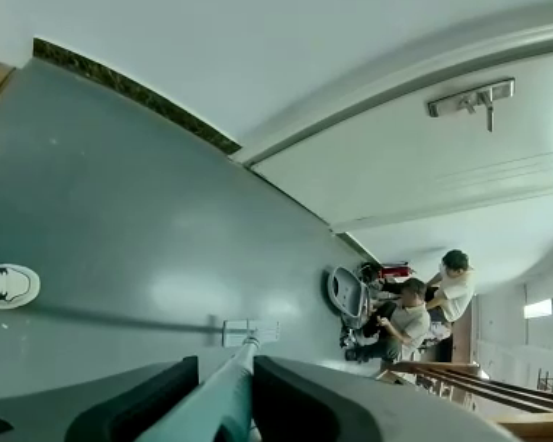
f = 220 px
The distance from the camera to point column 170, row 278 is 82 cm.
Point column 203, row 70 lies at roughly 80 cm from the camera.
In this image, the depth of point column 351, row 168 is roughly 139 cm.
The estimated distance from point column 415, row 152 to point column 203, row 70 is 114 cm.
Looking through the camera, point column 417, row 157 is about 122 cm away.
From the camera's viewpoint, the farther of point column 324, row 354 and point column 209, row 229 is point column 324, row 354.
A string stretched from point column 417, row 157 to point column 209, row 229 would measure 123 cm.
